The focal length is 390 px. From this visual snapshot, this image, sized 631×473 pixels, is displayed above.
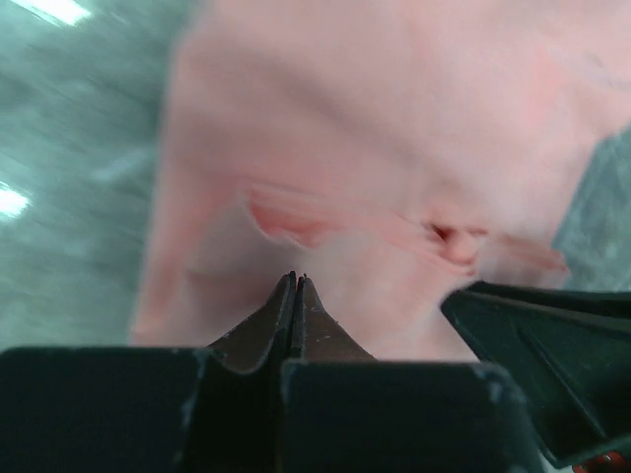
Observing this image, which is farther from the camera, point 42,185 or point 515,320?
point 515,320

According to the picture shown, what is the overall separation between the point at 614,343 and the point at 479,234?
0.237ft

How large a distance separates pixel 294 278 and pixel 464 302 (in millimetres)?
88

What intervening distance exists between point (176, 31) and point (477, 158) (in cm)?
14.1

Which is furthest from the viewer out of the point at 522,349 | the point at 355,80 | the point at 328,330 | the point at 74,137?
the point at 522,349

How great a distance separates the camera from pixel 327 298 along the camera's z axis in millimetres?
171

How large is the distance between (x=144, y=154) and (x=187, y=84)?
1.10 inches

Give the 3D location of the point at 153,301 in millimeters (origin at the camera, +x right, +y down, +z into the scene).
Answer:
(-63, 24, 150)

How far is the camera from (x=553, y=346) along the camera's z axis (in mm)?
161

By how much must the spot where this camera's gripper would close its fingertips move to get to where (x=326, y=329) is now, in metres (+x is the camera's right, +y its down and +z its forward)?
(0.009, 0.004, -0.057)

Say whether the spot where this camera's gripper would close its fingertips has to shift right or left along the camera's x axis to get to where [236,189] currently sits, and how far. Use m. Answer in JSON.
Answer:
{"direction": "left", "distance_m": 0.023}

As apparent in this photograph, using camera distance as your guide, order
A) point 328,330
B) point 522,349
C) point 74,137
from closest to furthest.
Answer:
1. point 328,330
2. point 74,137
3. point 522,349

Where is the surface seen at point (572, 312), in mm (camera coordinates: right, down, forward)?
(107, 31, 158)

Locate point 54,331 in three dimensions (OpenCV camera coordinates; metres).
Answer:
(-0.096, 0.034, 0.141)

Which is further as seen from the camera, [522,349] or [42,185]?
[522,349]

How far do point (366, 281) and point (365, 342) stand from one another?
0.038m

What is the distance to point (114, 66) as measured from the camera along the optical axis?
0.390 ft

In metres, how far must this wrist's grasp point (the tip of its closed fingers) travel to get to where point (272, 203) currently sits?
0.033

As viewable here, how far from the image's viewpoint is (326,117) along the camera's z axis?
0.149m

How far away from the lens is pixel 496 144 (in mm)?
189

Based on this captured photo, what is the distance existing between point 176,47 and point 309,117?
5.1cm

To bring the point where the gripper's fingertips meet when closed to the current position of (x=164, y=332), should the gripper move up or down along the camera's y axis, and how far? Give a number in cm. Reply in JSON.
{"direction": "down", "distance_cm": 2.0}

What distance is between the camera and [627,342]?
0.477ft

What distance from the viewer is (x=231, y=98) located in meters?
0.133

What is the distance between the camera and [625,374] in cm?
14.7

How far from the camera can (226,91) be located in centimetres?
13.1

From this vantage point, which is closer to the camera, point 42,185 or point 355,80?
point 42,185
